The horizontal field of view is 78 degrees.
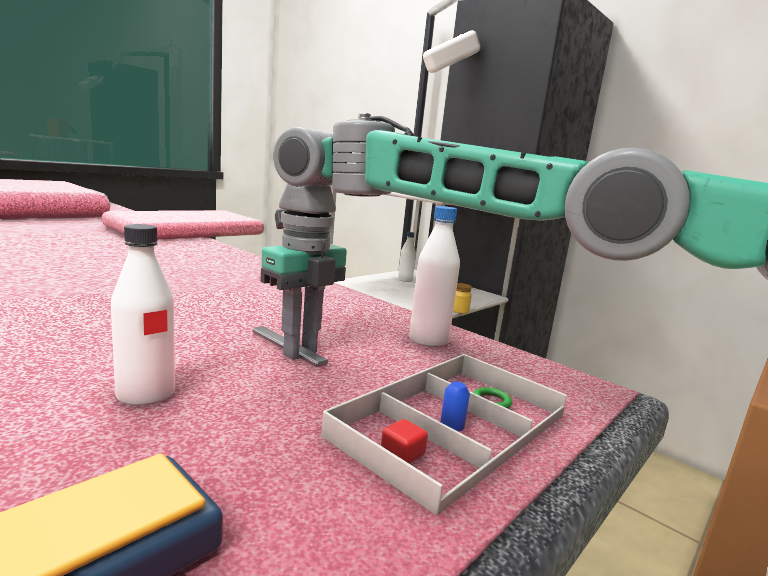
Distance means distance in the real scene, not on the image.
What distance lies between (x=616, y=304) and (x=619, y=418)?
5.263 ft

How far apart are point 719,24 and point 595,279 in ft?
3.347

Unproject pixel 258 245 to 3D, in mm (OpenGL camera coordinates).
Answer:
(-985, 333, -3728)

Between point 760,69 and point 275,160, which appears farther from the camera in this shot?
point 760,69

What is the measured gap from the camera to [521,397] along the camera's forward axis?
2.019ft

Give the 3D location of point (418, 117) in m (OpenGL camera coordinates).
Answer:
(0.180, 0.891, -2.481)

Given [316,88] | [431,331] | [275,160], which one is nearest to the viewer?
[275,160]

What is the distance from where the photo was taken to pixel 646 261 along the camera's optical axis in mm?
1945

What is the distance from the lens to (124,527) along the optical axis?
0.296m

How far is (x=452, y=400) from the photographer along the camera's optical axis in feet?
1.691

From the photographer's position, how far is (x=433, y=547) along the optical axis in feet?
1.186

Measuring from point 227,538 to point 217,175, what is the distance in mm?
3260

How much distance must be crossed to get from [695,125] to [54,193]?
2236 mm

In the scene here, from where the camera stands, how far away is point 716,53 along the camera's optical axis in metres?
1.708

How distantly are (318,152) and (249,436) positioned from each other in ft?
1.081

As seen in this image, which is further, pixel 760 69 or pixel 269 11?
pixel 269 11

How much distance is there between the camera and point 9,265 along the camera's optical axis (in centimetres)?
96.3

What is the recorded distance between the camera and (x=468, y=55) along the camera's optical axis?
1.782 metres

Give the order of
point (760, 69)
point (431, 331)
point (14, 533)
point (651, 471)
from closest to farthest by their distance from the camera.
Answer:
1. point (14, 533)
2. point (431, 331)
3. point (760, 69)
4. point (651, 471)

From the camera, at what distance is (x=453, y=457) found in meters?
0.477

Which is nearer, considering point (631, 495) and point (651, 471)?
point (631, 495)

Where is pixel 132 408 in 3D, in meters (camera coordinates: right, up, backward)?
(-0.267, -0.128, -0.504)

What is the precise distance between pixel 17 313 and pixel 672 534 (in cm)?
185.6
